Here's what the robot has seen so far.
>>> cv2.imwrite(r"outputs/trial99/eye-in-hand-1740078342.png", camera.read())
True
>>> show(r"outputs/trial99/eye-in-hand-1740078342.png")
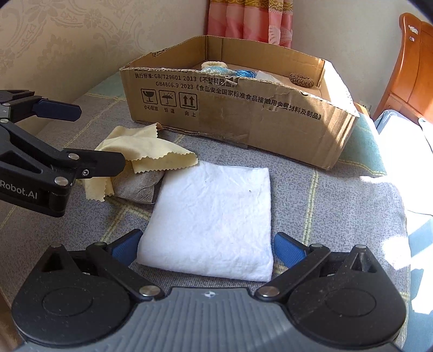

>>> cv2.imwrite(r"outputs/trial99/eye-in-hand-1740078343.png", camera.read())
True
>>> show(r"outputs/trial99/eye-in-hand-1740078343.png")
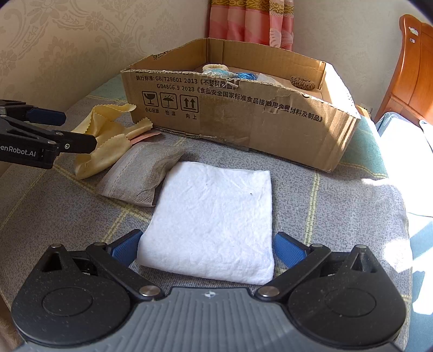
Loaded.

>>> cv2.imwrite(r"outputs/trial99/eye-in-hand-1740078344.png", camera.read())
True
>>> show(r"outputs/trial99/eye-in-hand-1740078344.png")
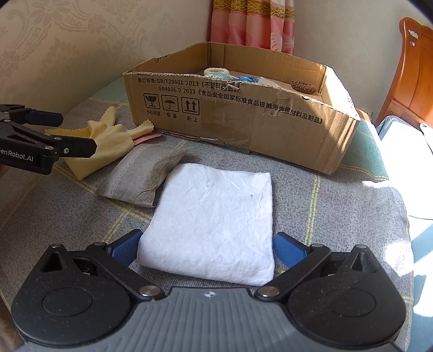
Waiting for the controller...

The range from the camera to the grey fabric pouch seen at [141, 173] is 16.8 cm.
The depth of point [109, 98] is 31.1 cm.
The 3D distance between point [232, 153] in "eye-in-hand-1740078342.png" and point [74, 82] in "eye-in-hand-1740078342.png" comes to 34.8 cm.
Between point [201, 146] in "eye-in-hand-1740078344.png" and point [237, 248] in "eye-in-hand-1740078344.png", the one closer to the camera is point [237, 248] in "eye-in-hand-1740078344.png".
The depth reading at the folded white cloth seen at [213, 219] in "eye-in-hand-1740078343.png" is 15.7 cm.
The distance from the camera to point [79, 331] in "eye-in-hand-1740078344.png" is 3.5 cm.
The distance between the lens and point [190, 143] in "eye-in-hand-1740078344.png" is 22.5 cm.
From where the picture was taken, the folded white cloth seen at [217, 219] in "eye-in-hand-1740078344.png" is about 15.8 cm away.
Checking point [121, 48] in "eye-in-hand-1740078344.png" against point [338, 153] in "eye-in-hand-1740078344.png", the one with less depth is point [338, 153] in "eye-in-hand-1740078344.png".
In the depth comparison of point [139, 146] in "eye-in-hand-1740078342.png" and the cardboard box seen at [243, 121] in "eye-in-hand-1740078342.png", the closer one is point [139, 146] in "eye-in-hand-1740078342.png".
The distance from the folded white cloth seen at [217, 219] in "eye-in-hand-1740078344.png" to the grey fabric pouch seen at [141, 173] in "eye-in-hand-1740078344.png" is 7.6 cm.
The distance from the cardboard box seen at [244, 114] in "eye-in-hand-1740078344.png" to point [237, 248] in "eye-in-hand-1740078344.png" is 11.9 cm.
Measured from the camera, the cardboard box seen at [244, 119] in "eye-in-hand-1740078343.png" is 18.3 cm away.
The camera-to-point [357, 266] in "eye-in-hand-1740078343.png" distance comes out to 7.7 cm.
